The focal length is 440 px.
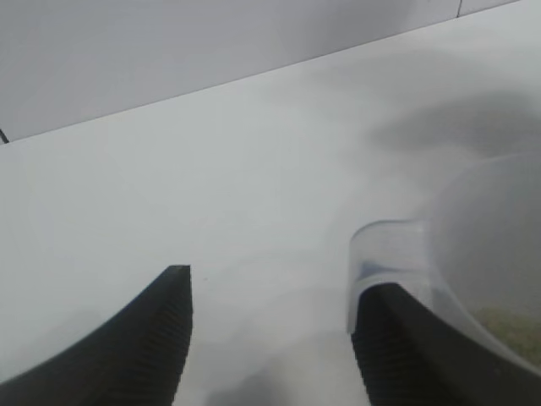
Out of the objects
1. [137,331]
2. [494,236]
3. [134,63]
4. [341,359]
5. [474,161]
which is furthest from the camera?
[134,63]

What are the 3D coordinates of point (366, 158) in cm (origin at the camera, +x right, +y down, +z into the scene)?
(5.3, -2.1, 26.1)

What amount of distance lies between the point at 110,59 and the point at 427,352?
0.29 m

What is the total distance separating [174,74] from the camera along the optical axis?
32.4 cm

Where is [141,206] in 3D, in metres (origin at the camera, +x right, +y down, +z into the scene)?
(-0.078, 0.007, 0.244)

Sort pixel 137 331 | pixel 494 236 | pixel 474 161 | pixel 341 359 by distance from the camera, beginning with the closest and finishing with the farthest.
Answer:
pixel 137 331, pixel 341 359, pixel 494 236, pixel 474 161

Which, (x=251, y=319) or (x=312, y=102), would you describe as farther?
(x=312, y=102)

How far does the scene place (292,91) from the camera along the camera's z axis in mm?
323

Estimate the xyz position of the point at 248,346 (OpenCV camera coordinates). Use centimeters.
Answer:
(-1.3, 6.4, 18.2)

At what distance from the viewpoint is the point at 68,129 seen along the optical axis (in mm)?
305

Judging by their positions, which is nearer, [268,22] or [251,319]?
[251,319]

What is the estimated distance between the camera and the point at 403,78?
0.33m

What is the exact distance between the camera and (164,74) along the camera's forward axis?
0.32 meters

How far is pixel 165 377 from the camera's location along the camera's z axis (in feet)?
0.31

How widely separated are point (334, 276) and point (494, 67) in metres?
0.23

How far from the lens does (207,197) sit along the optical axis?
24.5 centimetres

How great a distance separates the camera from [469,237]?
0.21 meters

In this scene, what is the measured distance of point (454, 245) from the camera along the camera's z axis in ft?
0.69

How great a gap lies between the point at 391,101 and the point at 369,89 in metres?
0.02

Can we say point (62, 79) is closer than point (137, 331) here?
No

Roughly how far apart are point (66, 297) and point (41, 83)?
160 millimetres

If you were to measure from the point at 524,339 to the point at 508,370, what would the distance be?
0.417 ft

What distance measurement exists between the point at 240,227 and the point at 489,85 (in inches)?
8.40
